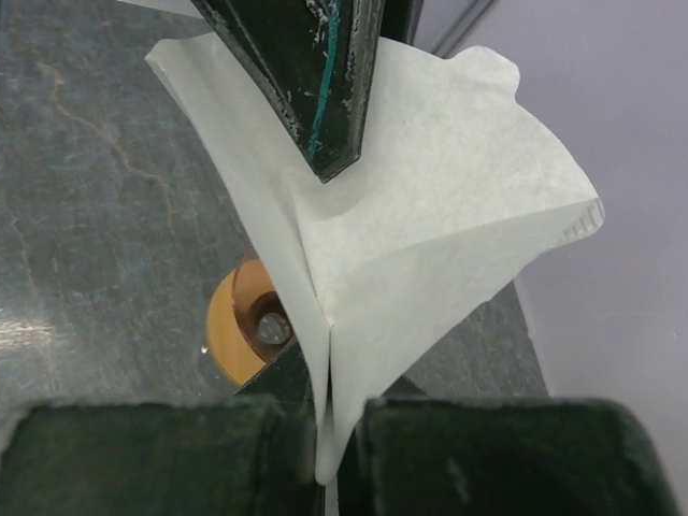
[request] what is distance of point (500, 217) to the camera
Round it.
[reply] Approx. 11 cm
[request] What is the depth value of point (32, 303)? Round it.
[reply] Approx. 45 cm
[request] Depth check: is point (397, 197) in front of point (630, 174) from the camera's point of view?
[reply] Yes
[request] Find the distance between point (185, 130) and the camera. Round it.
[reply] Approx. 59 cm
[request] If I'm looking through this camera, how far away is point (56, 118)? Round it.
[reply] Approx. 53 cm
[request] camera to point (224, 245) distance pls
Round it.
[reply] Approx. 56 cm
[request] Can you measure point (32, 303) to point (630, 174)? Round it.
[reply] Approx. 72 cm
